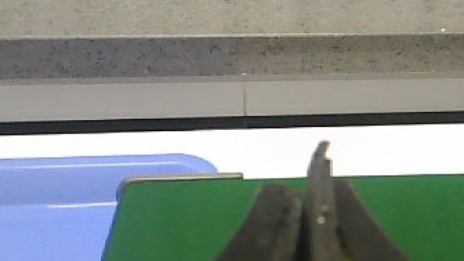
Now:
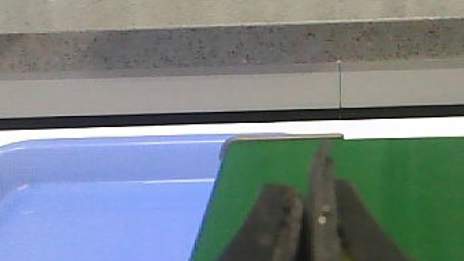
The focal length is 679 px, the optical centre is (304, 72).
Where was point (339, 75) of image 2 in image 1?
[242, 84]
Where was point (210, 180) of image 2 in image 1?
[108, 208]
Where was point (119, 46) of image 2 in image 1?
[11, 55]
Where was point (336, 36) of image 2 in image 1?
[241, 49]
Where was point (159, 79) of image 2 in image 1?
[55, 89]
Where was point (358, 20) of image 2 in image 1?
[263, 33]
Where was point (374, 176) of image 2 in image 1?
hidden
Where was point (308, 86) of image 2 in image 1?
[212, 97]
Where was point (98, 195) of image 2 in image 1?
out of view
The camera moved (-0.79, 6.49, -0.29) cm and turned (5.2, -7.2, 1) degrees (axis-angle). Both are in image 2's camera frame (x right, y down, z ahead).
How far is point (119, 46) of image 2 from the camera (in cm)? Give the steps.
Same point in image 1: (11, 55)
Lens distortion: small
Corrected for the turn = (11, 55) rotated by (-5.2, 7.2, -1) degrees = (107, 120)
Disparity in y = 120 - 46 = 74 px
Pixels from centre = 120 - 72 = 48 px
Depth = (focal length * move down - pixels from centre * move ahead) / disparity = (679 * 6.49 - 48 * (-0.29)) / 74 = (4406.71 - (-13.92)) / 74 = 4420.63 / 74 = 59.7 cm
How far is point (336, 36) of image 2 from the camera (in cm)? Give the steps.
Same point in image 1: (241, 49)
Lens distortion: small
Corrected for the turn = (241, 49) rotated by (-5.2, 7.2, -1) degrees = (327, 111)
Disparity in y = 111 - 36 = 75 px
Pixels from centre = 111 - 72 = 39 px
Depth = (focal length * move down - pixels from centre * move ahead) / disparity = (679 * 6.49 - 39 * (-0.29)) / 75 = (4406.71 - (-11.31)) / 75 = 4418.02 / 75 = 58.9 cm
